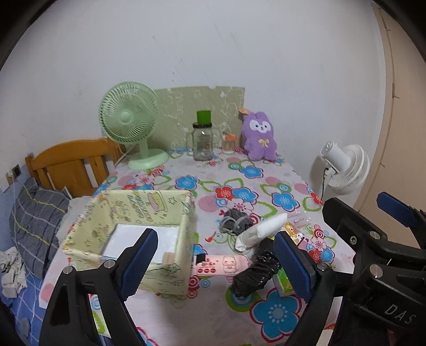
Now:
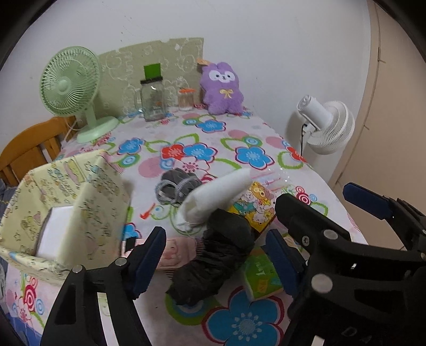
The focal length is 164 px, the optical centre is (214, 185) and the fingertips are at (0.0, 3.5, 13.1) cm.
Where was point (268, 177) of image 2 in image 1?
[295, 218]
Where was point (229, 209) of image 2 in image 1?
[272, 238]
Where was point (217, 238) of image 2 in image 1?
[265, 254]
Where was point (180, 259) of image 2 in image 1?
[237, 268]
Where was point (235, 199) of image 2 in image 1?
[276, 232]
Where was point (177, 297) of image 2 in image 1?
[235, 292]
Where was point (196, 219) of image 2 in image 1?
[251, 243]
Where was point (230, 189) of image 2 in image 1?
[276, 225]
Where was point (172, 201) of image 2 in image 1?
[230, 231]
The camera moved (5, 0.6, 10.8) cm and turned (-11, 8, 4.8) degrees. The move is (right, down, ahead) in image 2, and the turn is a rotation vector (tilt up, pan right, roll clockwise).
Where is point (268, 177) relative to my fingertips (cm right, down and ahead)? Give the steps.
In image 1: (295, 218)
Lens distortion: too large to triangulate
Depth by eye: about 27.4 cm
Right of the camera: about 9.3 cm
Down from the camera: about -1.4 cm
Offset = (right, down, depth) - fingertips = (9.3, -1.4, 27.4) - (0.0, 3.5, 13.1) = (9.3, -4.9, 14.3) cm
Between the fingers? no
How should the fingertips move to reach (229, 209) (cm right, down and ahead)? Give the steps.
In image 1: (272, 238)
Lens distortion: too large to triangulate
Depth by eye: about 18.8 cm
Right of the camera = (x - centre x) * depth / focal length = (229 - 214) * 18.8 / 164 = 1.7 cm
Down from the camera = (y - centre y) * depth / focal length = (209 - 185) * 18.8 / 164 = 2.8 cm
Offset = (right, down, depth) - fingertips = (1.7, 2.8, 18.8) - (0.0, 3.5, 13.1) = (1.7, -0.7, 5.7) cm
Between the fingers? no
